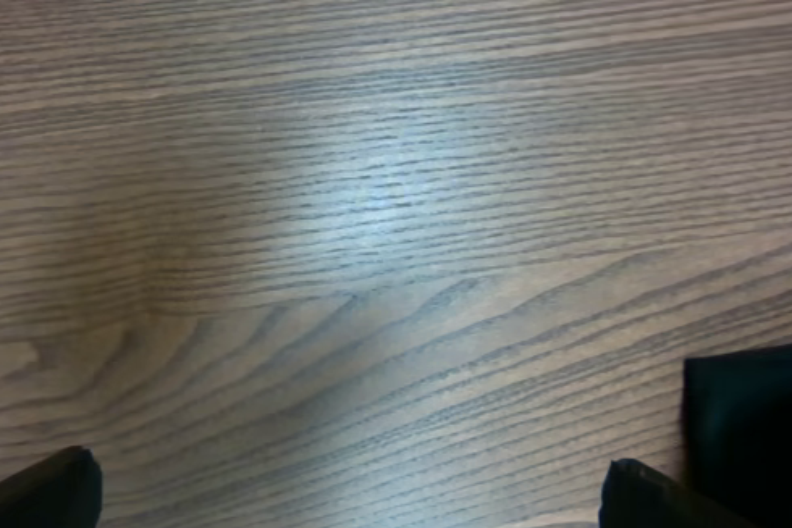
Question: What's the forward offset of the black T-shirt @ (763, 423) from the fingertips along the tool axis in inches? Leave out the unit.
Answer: 5.2

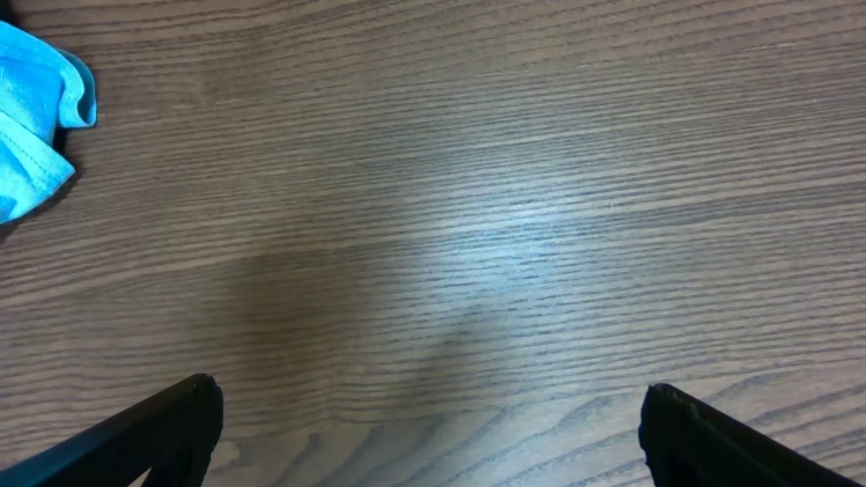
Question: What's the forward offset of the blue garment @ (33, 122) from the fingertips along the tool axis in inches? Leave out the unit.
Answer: 5.2

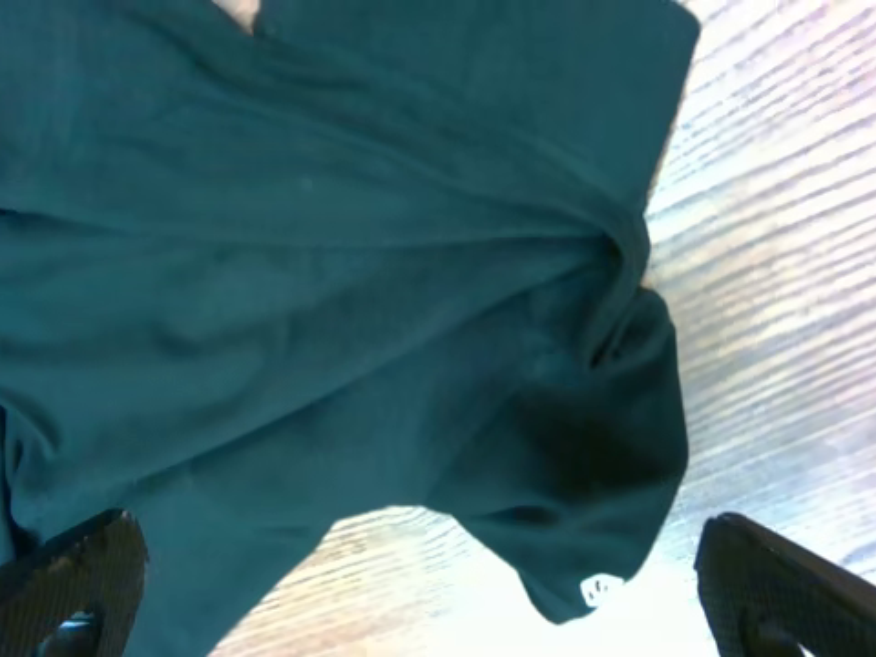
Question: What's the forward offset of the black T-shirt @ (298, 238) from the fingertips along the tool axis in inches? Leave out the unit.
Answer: 7.6

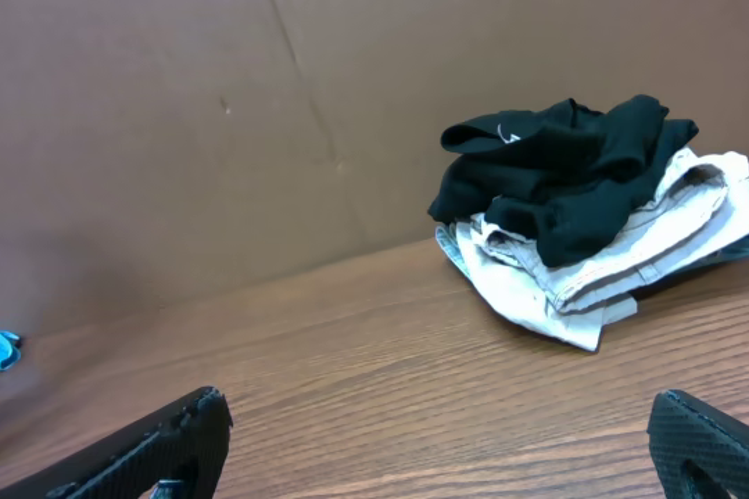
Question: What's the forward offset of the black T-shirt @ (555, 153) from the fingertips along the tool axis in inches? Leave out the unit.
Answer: 12.3

